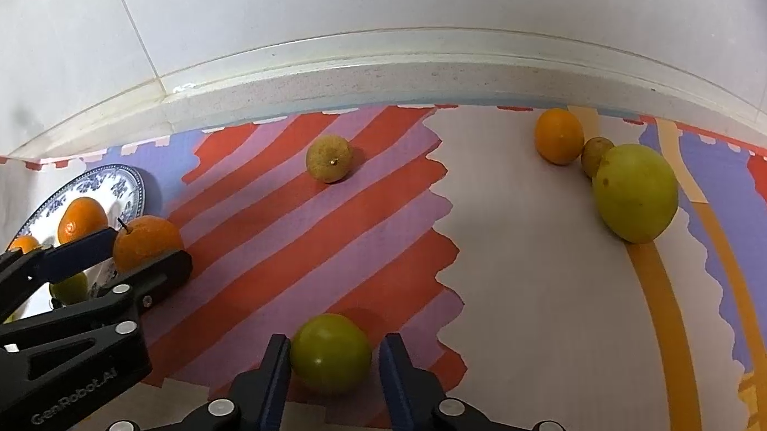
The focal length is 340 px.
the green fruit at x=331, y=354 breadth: 3 cm
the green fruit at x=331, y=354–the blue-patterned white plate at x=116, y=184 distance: 23 cm
